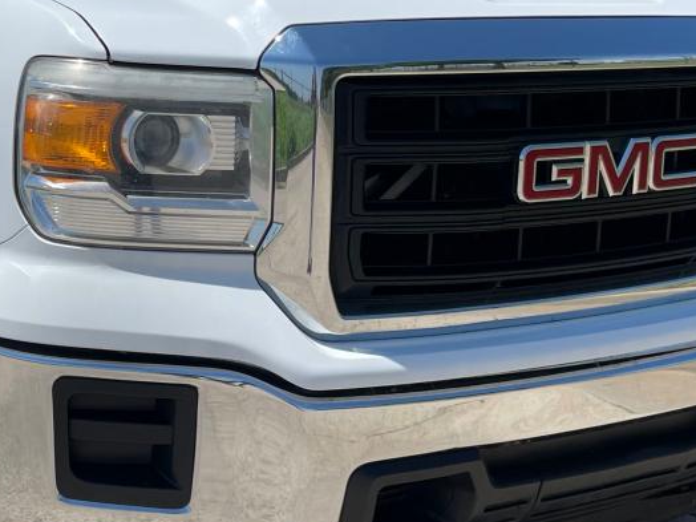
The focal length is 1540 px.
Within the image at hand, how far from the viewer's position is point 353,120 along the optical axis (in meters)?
2.53

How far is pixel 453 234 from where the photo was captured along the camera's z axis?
268 cm

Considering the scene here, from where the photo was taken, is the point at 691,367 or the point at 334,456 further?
the point at 691,367

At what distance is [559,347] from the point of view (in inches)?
107

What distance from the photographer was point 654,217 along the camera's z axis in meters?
2.98

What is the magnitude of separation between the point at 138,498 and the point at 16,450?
0.70 feet

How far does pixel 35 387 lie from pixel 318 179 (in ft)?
1.85

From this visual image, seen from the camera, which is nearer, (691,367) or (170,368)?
(170,368)

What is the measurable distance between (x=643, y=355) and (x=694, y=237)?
13.5 inches

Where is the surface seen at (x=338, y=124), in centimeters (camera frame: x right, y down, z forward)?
(-2, -22, 251)

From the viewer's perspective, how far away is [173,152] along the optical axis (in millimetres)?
2489

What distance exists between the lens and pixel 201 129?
2.49m

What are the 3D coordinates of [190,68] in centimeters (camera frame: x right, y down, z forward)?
(-25, -31, 248)

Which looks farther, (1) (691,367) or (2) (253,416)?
(1) (691,367)

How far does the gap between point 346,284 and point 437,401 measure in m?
0.24

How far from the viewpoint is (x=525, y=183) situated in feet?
8.90

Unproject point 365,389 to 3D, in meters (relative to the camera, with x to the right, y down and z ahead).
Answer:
(0.03, 0.20, 2.50)

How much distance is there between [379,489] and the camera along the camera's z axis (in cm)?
253

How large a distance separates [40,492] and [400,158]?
80 centimetres

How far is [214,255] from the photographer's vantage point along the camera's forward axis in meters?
2.49

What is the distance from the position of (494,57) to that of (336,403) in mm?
648
